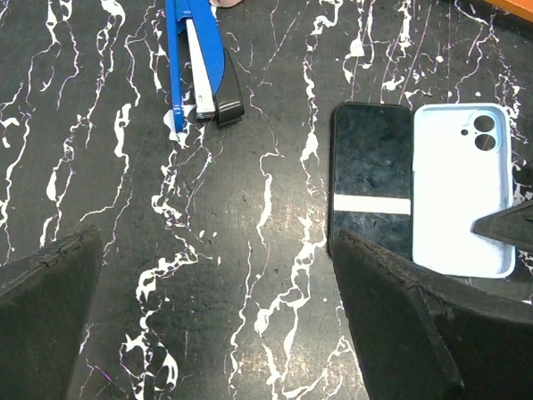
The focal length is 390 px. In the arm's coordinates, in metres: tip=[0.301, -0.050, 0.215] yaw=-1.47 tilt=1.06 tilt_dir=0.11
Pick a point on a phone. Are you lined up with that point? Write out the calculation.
Phone: pixel (372, 127)
Going straight down, the gripper lands at: (220, 250)
Gap right in the picture ≈ 0.139 m
Gap up in the picture ≈ 0.111 m
Picture right, in the arm's axes = (cos(yaw), sin(yaw)) = (cos(-1.47), sin(-1.47)) = (0.101, -0.995)
Picture up, in the arm's axes = (-sin(yaw), cos(yaw)) = (0.995, 0.101)
Move = gap right · picture right + gap up · picture up = 0.139 · (0.101, -0.995) + 0.111 · (0.995, 0.101) = (0.124, -0.127) m
Goal = tip + move = (0.301, -0.050) + (0.124, -0.127) = (0.425, -0.177) m
Distance to move = √(0.124² + (-0.127)²) = 0.177 m
Lined up (within 0.02 m)? 0.177 ≥ 0.02, so no
